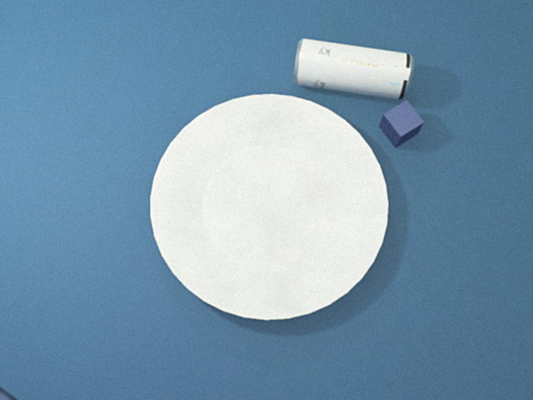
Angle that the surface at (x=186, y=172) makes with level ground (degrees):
21°
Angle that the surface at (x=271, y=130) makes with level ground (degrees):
17°
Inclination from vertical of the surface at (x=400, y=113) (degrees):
90°
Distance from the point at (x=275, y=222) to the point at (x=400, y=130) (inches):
7 inches
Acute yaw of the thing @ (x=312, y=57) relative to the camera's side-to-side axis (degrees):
9°
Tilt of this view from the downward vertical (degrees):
19°
